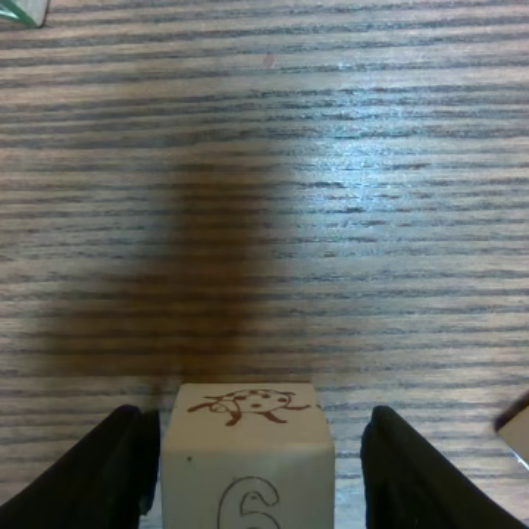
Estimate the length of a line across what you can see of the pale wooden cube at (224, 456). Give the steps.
True span ≈ 3.0 cm
Opposite edges: (162, 456), (334, 456)
Apparent span = 334 − 162 = 172 px
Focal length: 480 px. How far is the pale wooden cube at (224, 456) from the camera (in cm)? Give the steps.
Depth = focal length × true span / apparent span = 480 × 3.0 / 172 = 8.4 cm
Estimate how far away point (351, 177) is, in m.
0.106
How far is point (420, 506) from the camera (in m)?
0.065
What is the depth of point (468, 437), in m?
0.113
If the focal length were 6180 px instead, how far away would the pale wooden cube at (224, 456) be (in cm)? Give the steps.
Depth = focal length × true span / apparent span = 6180 × 3.0 / 172 = 107.8 cm
